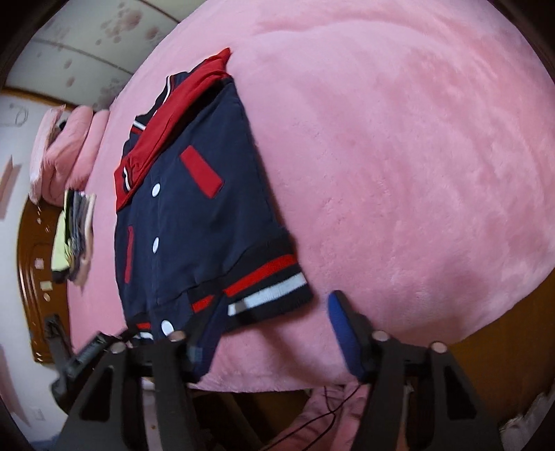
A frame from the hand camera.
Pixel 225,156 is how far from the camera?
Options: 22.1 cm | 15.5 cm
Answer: 15.5 cm
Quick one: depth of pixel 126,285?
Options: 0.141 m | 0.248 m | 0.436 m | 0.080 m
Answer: 0.248 m
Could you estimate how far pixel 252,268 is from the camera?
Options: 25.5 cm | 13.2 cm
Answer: 13.2 cm
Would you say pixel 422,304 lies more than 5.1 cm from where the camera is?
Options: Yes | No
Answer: Yes
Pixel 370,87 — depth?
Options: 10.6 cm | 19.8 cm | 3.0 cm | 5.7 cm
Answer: 10.6 cm
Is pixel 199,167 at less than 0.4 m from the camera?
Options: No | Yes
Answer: Yes
